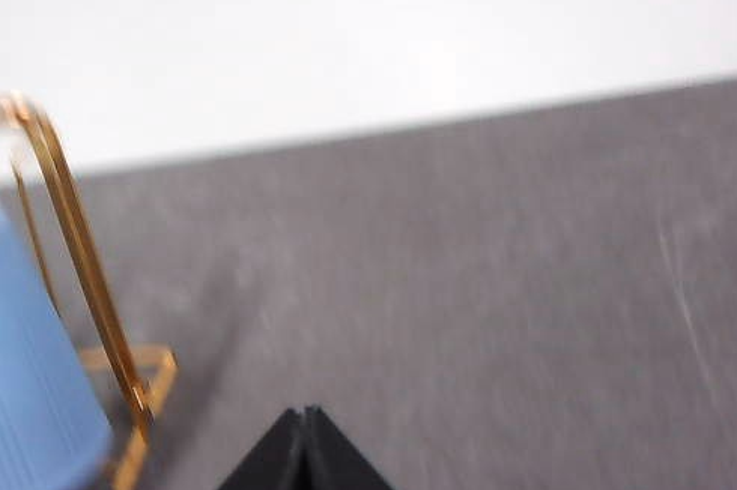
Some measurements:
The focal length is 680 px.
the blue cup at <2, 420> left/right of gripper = left
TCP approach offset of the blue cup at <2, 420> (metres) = 0.117
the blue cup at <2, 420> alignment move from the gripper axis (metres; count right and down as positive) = [-0.114, 0.077]
